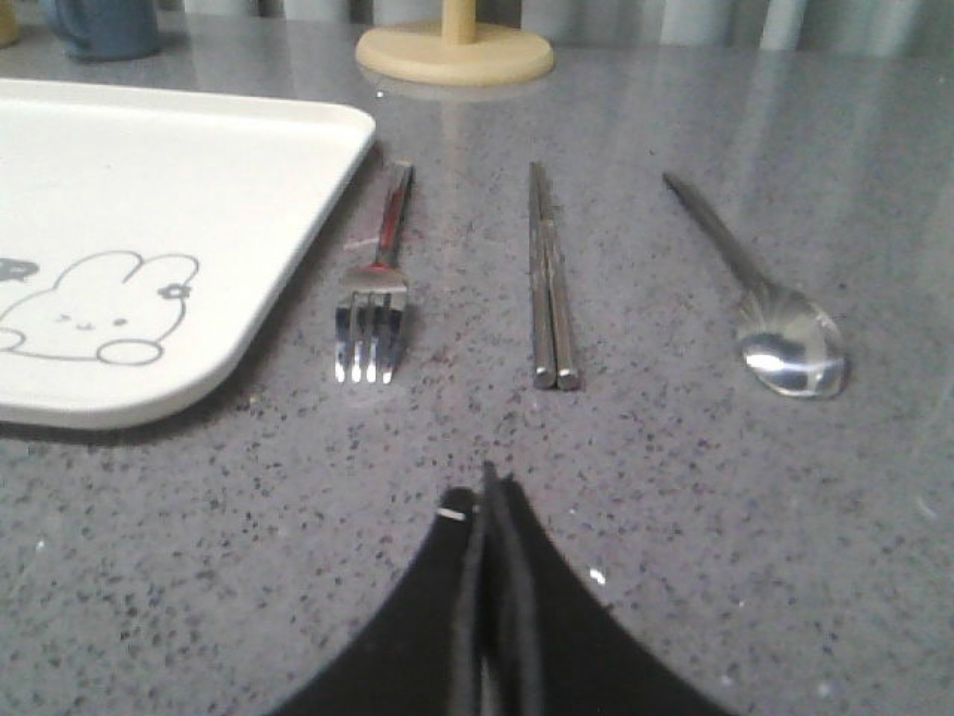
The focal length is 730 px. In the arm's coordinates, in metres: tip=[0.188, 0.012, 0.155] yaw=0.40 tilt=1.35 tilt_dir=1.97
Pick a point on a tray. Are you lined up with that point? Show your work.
Tray: pixel (160, 212)
Spot straight below the gripper: below the image
Gap right in the image ≈ -0.140 m
Gap up in the image ≈ 0.219 m
Image right, in the arm's axes = (cos(yaw), sin(yaw)) = (cos(0.40), sin(0.40)) = (0.921, 0.389)
Image up, in the arm's axes = (-sin(yaw), cos(yaw)) = (-0.389, 0.921)
Move = gap right × image right + gap up × image up = -0.140 × (0.921, 0.389) + 0.219 × (-0.389, 0.921) = (-0.214, 0.147) m
New position = tip + move = (0.188, 0.012) + (-0.214, 0.147) = (-0.026, 0.159) m
Distance to move = √((-0.214)² + 0.147²) = 0.260 m
Lined up (within 0.02 m)? 0.260 ≥ 0.02, so no
